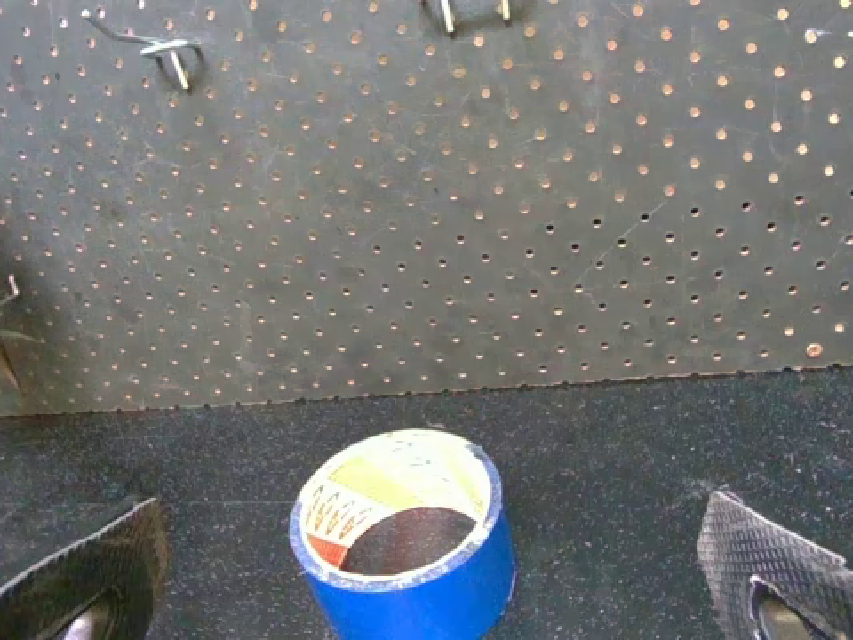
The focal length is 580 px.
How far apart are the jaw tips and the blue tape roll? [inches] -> approximately 5.4 inches
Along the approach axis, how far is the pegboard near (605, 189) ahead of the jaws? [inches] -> approximately 9.4 inches
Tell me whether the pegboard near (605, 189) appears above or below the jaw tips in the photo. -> above
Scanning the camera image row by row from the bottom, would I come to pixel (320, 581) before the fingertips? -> yes
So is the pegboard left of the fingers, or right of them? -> right
